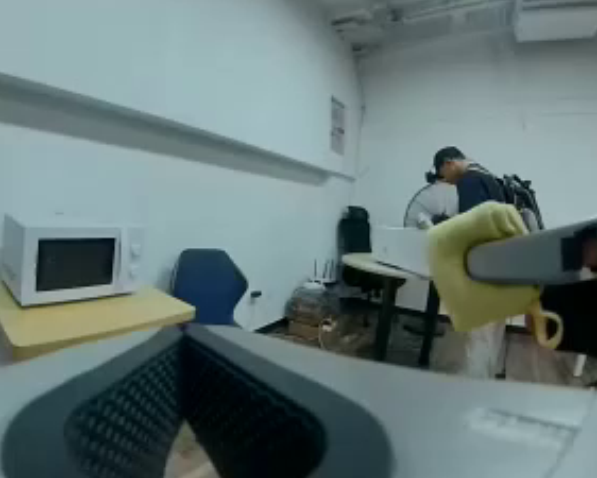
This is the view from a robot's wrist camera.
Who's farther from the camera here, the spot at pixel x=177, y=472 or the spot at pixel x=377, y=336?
The spot at pixel x=377, y=336

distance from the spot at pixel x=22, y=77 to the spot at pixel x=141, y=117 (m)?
0.6 metres

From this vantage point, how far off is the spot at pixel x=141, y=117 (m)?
1.3 metres

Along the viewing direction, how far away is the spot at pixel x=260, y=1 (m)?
1.9 metres

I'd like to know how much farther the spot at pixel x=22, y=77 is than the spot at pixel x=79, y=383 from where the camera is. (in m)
0.7 metres

